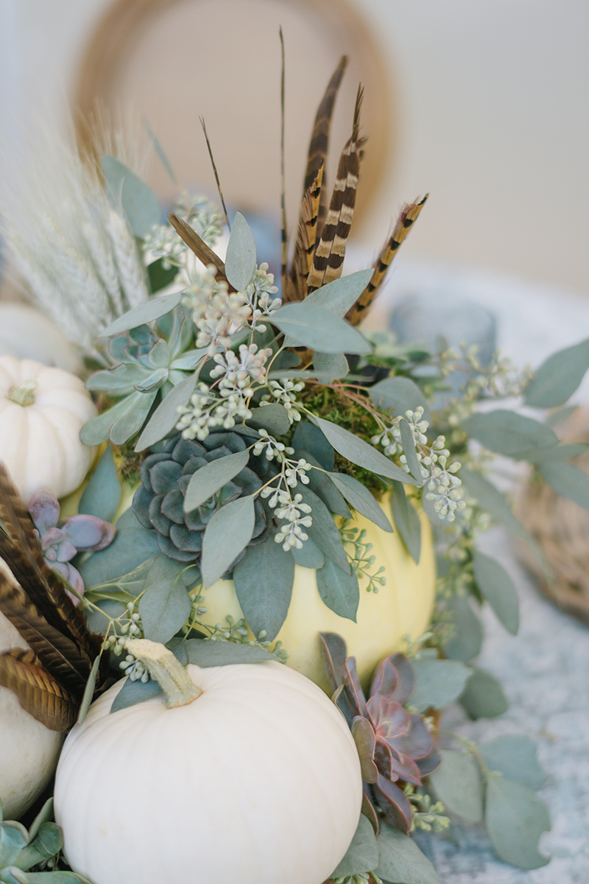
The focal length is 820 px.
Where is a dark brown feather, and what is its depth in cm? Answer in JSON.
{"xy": [386, 259], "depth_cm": 50.8}
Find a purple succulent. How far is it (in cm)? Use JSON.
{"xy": [382, 730], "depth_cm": 51.1}
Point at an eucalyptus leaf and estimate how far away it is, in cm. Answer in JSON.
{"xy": [360, 451], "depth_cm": 45.1}
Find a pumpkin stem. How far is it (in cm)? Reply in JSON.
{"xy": [165, 671], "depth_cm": 44.8}
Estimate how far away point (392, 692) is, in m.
0.53
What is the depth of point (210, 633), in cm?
50.5
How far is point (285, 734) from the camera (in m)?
0.44
